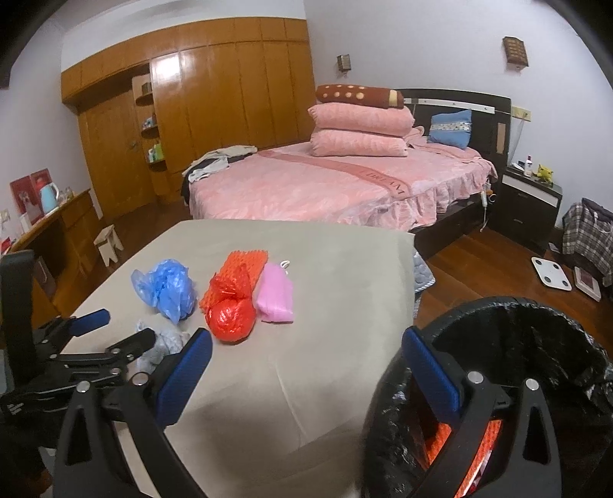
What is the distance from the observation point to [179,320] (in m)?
0.259

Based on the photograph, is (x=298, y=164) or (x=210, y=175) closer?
(x=298, y=164)

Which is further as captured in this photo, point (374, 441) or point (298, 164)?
point (298, 164)

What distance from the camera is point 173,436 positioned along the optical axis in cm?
14.9

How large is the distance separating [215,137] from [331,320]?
317.4 cm

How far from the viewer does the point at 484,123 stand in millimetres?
1219

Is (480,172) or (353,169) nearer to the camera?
(353,169)

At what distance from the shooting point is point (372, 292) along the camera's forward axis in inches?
11.57

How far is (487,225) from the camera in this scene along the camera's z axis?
53.09 inches

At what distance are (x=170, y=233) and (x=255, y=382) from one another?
0.497m

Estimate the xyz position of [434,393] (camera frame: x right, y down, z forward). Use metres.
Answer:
(0.050, 0.051, 0.071)

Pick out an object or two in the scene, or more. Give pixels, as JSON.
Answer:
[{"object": "black nightstand", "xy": [531, 203]}, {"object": "black-lined trash bin", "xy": [536, 337]}, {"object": "white scale", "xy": [552, 274]}]

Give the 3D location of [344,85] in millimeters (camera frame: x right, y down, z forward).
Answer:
(227, -1065, 1117)

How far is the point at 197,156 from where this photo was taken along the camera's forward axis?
2634mm

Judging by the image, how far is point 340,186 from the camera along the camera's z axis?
838 mm

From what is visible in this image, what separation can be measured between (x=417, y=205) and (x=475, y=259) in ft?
1.870

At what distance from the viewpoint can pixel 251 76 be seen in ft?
7.938

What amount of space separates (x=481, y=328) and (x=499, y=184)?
5.181ft
